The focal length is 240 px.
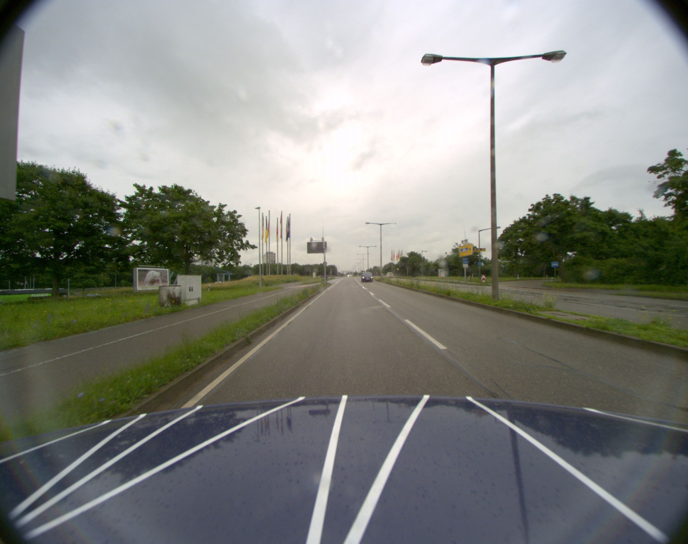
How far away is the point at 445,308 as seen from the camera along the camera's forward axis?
33.8 feet

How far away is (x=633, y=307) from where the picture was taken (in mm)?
10415

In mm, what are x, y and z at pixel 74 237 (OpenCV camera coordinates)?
(-27136, -3706, 24225)

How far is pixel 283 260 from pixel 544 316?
67.4 m

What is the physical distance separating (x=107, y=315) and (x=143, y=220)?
19137 mm

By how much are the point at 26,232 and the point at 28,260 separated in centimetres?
331

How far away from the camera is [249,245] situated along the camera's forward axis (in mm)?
32748

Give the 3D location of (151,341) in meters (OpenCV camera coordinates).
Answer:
(-4.67, 1.60, 5.81)

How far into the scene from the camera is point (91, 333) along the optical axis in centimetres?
628

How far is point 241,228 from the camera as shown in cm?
3221

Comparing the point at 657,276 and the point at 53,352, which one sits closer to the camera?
the point at 53,352

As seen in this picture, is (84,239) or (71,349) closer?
(71,349)

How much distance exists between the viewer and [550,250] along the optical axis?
117 feet

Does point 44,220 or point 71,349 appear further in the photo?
point 44,220

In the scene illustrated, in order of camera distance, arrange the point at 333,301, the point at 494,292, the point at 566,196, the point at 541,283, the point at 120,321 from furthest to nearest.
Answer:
the point at 541,283 > the point at 566,196 > the point at 333,301 > the point at 494,292 > the point at 120,321

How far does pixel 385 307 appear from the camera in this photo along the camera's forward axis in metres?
11.2

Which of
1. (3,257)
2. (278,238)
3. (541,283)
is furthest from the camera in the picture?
(278,238)

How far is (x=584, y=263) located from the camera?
34.2 meters

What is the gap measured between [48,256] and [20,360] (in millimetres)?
31179

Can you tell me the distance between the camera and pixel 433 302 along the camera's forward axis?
493 inches

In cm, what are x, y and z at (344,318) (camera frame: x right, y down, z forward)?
(-3, 165, 920)

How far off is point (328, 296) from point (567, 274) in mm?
35438

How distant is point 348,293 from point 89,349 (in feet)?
50.2
